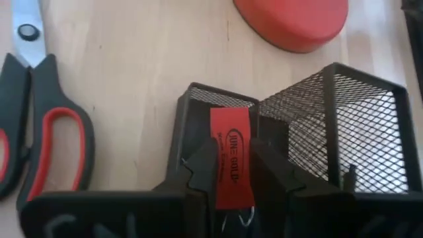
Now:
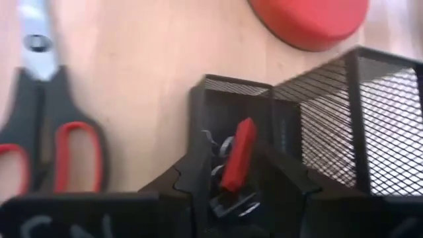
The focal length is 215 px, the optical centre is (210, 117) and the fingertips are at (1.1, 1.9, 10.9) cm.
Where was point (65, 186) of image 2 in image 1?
[47, 172]
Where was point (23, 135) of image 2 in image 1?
[6, 119]
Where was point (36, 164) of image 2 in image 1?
[19, 149]
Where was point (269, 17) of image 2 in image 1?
[255, 19]
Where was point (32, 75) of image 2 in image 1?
[21, 61]
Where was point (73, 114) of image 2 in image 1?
[60, 100]
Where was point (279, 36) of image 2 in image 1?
[265, 38]
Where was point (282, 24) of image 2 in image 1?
[268, 25]
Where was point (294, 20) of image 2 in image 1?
[279, 21]
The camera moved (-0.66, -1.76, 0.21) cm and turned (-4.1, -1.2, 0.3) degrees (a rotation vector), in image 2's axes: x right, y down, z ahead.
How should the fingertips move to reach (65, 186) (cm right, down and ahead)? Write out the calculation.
Match in image 1: (47, 172)
Lens distortion: small
Corrected for the turn = (47, 172) rotated by (4.1, 1.2, -0.3) degrees = (57, 156)
Parallax in y = 156 - 186 = -30 px
Pixels from centre = 156 - 117 = 39 px
Depth = (focal length · move down - pixels from centre · move ahead) / parallax = (215 · (-1.76) - 39 · 0.21) / (-30) = (-378.4 - 8.19) / (-30) = -386.59 / (-30) = 12.9 cm
Right of the camera ≈ -8.9 cm
Down from the camera ≈ 4.1 cm
From the fingertips = (right, down, depth) - fingertips = (-8.9, 4.1, 12.9) - (1.1, 1.9, 10.9) = (-10.0, 2.2, 2.0) cm
Between the fingers? no
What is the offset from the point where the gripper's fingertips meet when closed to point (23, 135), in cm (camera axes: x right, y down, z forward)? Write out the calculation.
Match in image 1: (6, 119)
Lens distortion: small
Corrected for the turn = (6, 119) rotated by (4.1, 1.2, -0.3) degrees = (14, 105)
Parallax in y = 105 - 135 = -30 px
Pixels from centre = 105 - 117 = -12 px
Depth = (focal length · move down - pixels from centre · move ahead) / parallax = (215 · (-1.76) - (-12) · 0.21) / (-30) = (-378.4 - (-2.52)) / (-30) = -375.88 / (-30) = 12.5 cm
Right of the camera = (x - centre x) · depth / focal length = (23 - 210) · 12.5 / 215 = -10.9 cm
Down from the camera = (y - centre y) · depth / focal length = (135 - 117) · 12.5 / 215 = 1.0 cm
From the fingertips = (right, down, depth) - fingertips = (-10.9, 1.0, 12.5) - (1.1, 1.9, 10.9) = (-12.0, -0.9, 1.6) cm
Between the fingers? no
